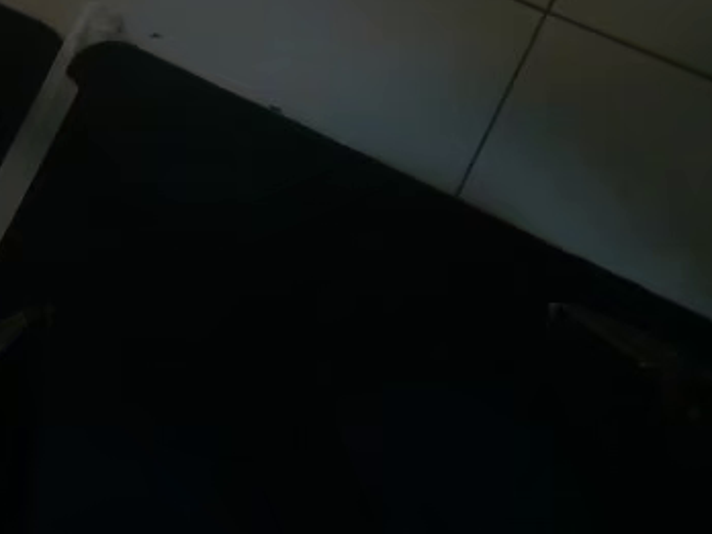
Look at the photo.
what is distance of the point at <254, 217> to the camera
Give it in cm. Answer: 34.7cm
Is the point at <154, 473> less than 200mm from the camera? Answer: nope
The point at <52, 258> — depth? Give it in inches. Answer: 13.3in
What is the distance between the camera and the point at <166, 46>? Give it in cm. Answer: 36.0cm
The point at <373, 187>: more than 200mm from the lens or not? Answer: yep
